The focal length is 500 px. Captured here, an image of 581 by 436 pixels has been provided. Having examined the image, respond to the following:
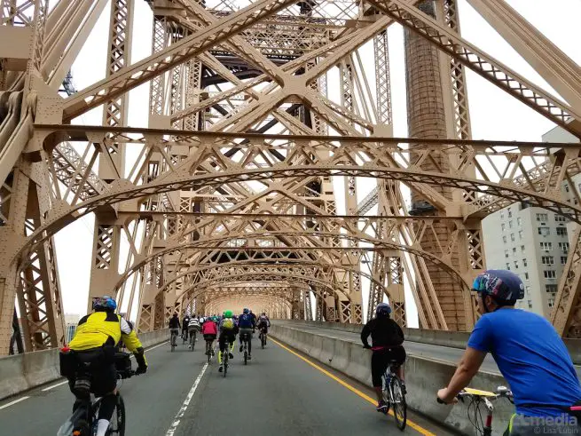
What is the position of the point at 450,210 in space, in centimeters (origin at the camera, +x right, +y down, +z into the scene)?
(748, -33, 2322)

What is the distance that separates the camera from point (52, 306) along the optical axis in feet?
42.9

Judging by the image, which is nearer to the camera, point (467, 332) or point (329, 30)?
point (467, 332)

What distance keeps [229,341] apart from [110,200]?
5.39m

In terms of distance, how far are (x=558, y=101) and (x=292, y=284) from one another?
183 feet

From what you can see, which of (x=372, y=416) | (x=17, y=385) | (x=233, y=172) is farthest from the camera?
(x=233, y=172)

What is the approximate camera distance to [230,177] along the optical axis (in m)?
14.5

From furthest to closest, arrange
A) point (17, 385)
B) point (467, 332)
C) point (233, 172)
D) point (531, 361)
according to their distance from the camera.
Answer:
point (467, 332) → point (233, 172) → point (17, 385) → point (531, 361)

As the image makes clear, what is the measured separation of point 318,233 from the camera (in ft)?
89.4

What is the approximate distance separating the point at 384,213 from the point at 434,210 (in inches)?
507

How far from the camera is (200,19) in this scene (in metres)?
16.0

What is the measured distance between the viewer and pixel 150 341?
28.8 metres

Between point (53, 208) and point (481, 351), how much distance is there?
12817mm

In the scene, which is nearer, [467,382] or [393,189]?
[467,382]

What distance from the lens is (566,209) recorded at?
16.9 meters

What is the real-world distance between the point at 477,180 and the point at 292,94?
245 inches

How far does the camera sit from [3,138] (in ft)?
39.3

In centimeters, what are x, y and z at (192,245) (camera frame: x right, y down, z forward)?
(-577, 161, 2903)

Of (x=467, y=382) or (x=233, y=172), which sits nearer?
(x=467, y=382)

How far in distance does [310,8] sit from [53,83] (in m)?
22.7

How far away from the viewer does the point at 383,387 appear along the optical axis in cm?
765

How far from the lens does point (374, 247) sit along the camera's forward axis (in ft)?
112

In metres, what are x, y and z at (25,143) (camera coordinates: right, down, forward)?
(-6.66, -1.87, 12.45)
